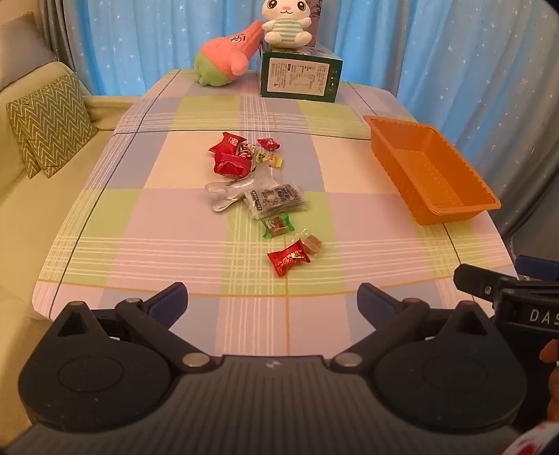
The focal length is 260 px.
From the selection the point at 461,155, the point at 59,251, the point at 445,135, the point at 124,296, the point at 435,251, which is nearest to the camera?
the point at 124,296

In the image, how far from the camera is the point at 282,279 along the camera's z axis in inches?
11.98

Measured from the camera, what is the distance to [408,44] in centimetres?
68.5

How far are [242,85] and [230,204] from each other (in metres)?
0.460

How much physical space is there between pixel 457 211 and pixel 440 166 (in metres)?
0.222

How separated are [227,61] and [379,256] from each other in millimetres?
582

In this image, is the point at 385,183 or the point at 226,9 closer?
the point at 385,183

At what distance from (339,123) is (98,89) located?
1332mm

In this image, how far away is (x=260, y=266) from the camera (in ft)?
1.023

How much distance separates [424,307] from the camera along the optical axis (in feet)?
0.266

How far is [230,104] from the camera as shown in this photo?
1.891 ft

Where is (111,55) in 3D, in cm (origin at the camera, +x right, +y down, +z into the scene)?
(-80.6, -82.9, 92.2)

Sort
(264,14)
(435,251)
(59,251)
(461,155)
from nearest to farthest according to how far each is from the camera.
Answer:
1. (59,251)
2. (435,251)
3. (461,155)
4. (264,14)

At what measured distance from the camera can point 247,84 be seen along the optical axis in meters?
0.664

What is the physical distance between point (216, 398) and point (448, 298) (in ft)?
1.212

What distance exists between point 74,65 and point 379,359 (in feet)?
5.392

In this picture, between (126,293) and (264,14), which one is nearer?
(126,293)

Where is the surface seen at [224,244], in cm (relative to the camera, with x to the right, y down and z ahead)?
(-6.1, 3.0, 32.7)

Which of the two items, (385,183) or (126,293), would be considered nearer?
(126,293)

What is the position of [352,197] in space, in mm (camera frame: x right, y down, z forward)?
(129, -38, 407)

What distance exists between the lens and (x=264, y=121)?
1.740ft

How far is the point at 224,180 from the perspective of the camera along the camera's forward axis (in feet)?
1.325

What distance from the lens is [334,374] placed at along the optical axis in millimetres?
54
